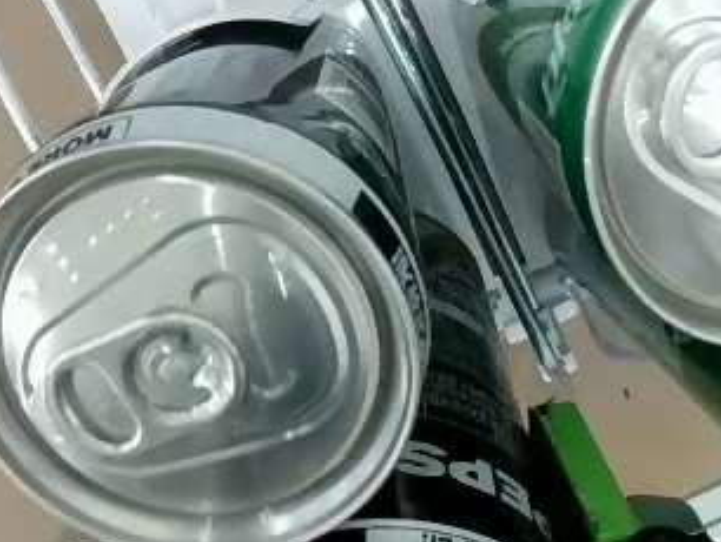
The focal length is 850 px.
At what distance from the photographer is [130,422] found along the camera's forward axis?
0.095m

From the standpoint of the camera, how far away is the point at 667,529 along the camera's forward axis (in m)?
0.109

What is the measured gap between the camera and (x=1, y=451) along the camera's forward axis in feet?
0.317

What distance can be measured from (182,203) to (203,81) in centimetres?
2.8

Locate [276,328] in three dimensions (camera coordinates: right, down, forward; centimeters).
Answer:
(-0.9, 0.6, 9.1)

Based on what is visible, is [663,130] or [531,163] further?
[531,163]

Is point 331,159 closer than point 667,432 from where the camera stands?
Yes

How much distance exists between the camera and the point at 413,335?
0.090 meters

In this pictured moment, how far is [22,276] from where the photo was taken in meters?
0.090

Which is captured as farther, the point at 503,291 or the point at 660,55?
the point at 503,291

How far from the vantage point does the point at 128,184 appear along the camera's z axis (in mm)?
86

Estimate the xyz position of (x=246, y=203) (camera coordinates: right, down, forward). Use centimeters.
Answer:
(-1.1, -0.7, 8.6)

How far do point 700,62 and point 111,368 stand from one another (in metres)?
0.072

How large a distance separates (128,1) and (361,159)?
0.137m

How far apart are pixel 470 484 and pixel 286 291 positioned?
42 millimetres

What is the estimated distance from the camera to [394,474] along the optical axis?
0.356 feet

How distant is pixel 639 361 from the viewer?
263mm

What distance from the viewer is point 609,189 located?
0.089m

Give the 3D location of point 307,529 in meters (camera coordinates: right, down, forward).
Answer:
(-0.006, 0.030, 0.097)

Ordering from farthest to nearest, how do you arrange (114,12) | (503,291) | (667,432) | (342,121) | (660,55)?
(667,432)
(503,291)
(114,12)
(342,121)
(660,55)

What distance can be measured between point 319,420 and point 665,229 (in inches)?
1.72

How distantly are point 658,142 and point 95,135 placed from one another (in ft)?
0.197

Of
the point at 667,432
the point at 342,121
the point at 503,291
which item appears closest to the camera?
the point at 342,121
